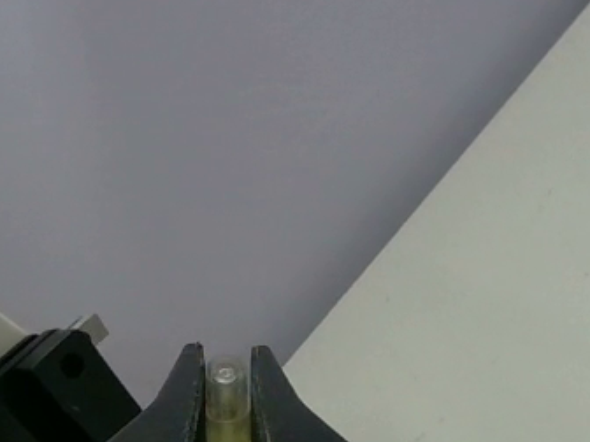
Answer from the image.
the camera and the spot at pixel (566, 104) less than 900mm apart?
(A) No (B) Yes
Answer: B
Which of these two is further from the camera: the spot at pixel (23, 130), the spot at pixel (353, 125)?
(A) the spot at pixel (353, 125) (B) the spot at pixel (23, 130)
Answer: A
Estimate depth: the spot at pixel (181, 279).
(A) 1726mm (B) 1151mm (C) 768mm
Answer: C
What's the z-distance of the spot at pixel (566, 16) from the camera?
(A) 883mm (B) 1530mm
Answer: A
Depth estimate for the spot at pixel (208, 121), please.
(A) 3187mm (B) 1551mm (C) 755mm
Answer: C
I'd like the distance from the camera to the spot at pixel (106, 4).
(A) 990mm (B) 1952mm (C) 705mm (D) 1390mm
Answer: C
